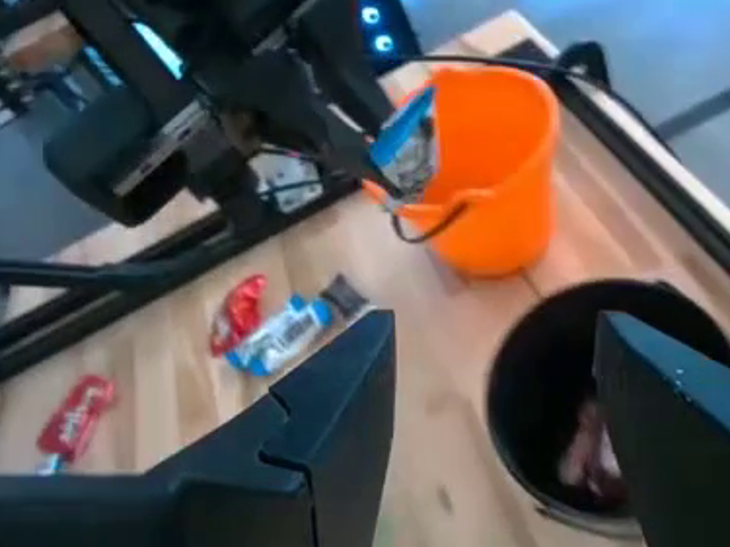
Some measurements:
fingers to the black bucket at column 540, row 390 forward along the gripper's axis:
26.7 cm
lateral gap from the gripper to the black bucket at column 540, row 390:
right by 4.8 cm
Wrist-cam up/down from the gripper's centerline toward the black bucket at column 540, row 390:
down
